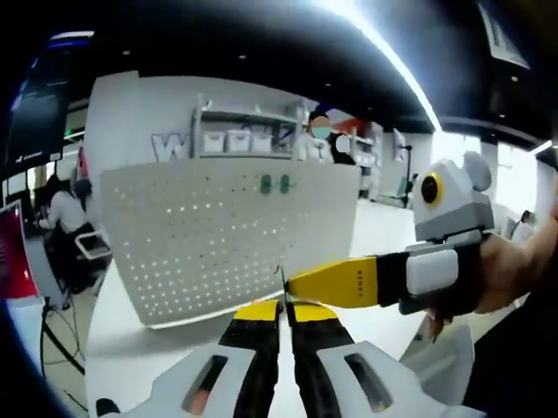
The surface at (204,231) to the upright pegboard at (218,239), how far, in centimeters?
about 3.7 centimeters
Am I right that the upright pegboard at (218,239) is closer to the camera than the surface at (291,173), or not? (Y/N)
Y
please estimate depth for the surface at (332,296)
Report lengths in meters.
about 0.084 meters
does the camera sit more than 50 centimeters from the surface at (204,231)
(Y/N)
N
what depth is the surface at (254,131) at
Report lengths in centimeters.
about 279.7 centimeters
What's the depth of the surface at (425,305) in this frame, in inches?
about 2.9 inches
